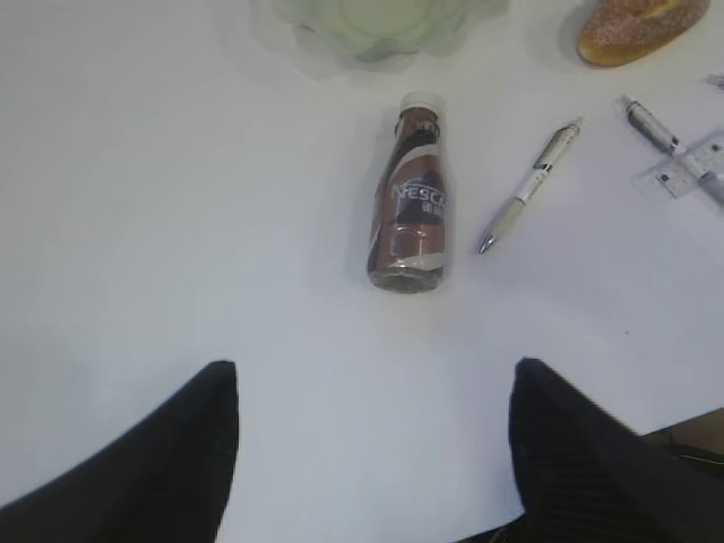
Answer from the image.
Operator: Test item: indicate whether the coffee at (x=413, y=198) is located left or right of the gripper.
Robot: right
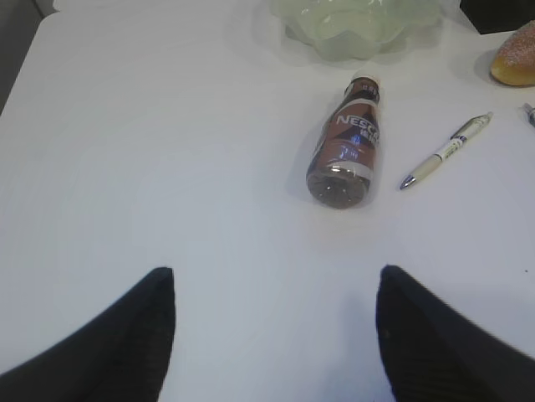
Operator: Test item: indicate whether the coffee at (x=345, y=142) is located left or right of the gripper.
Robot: right
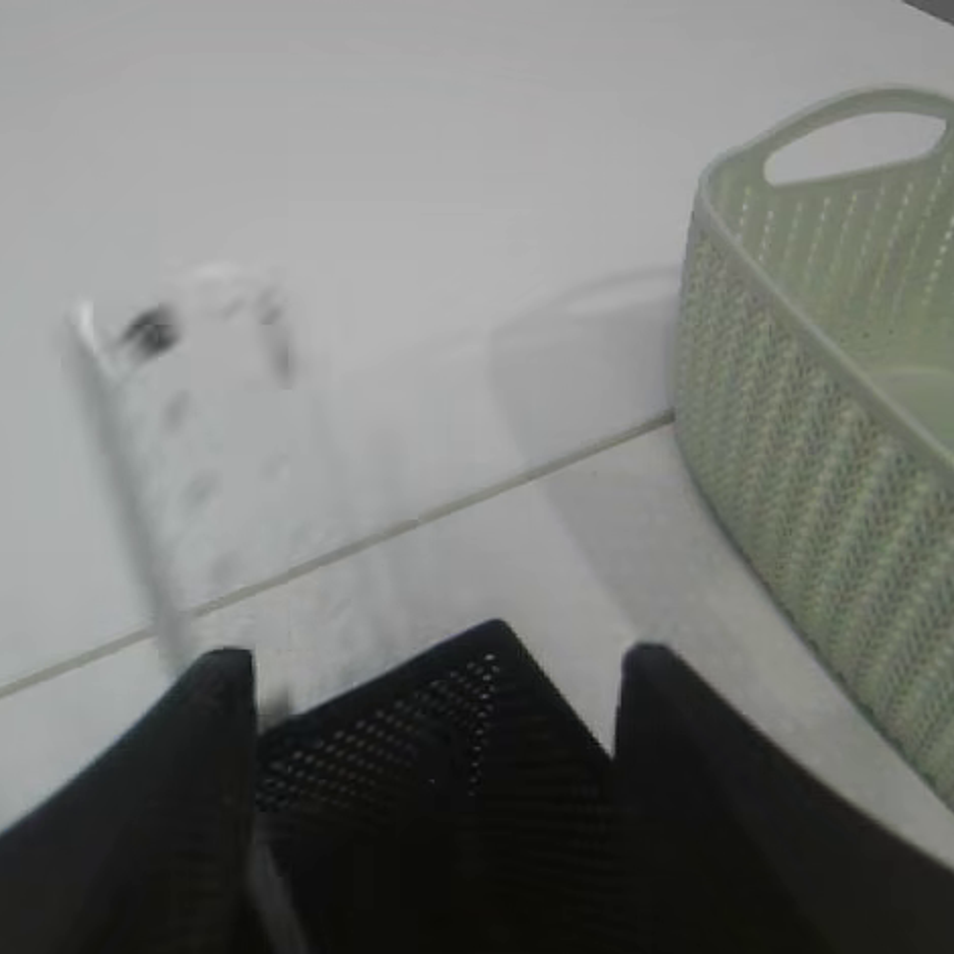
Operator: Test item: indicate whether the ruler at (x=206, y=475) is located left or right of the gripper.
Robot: left
